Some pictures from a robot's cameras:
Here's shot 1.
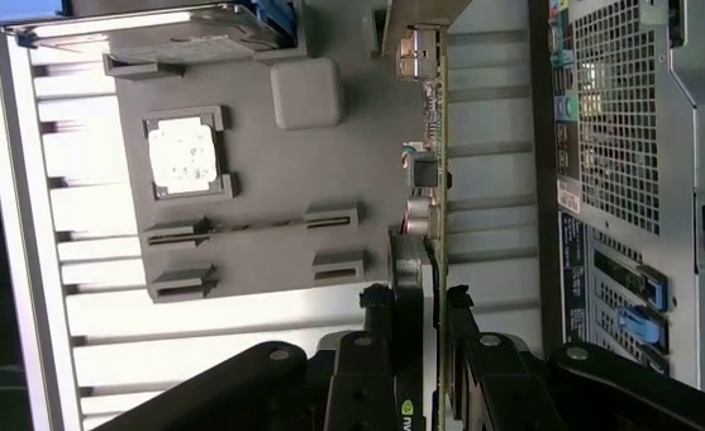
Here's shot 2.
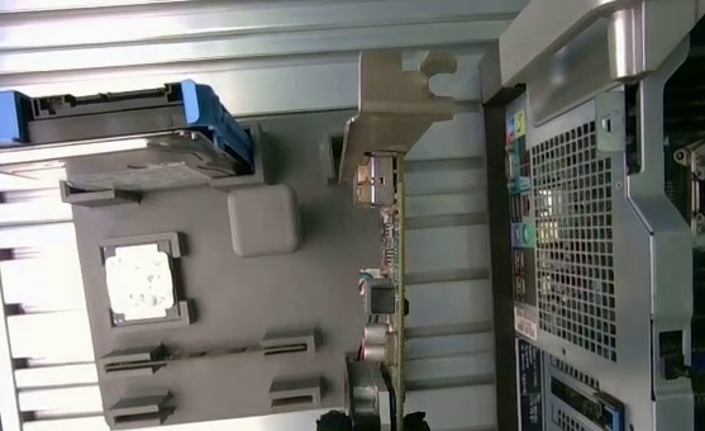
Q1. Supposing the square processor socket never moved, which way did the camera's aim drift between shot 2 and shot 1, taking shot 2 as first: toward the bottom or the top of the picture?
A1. the bottom

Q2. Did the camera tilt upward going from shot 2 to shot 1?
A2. no

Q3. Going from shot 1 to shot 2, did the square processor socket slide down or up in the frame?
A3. down

